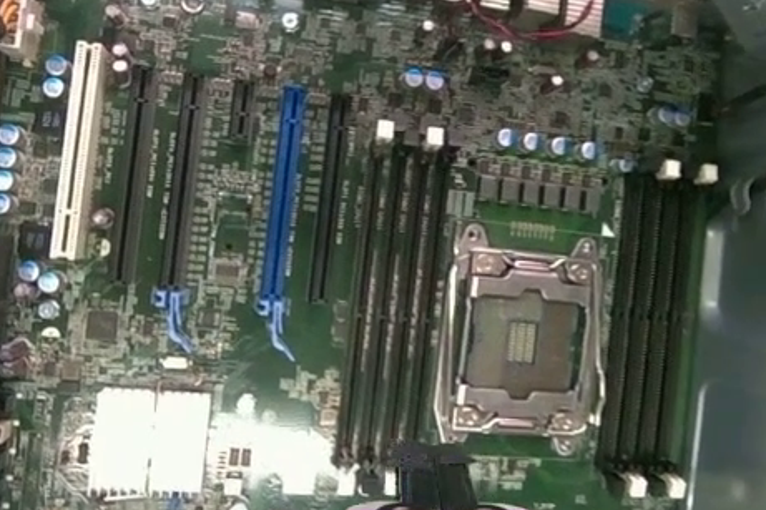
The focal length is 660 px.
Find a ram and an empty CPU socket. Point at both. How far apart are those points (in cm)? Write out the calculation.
Ram: at (414, 329), depth ≈ 29.2 cm
Empty CPU socket: at (520, 331), depth ≈ 30.1 cm
Offset in the image plane ≈ 4.9 cm
Depth offset = 30.1 − 29.2 = 0.9 cm
Straight-line distance = √(offset in the image plane² + depth offset²) = √(4.9² + 0.9²) = 5.0 cm
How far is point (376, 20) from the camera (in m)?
0.29
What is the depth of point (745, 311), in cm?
29.8
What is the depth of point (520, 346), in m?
0.30
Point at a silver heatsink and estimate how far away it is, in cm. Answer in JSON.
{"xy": [150, 437], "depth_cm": 26.6}
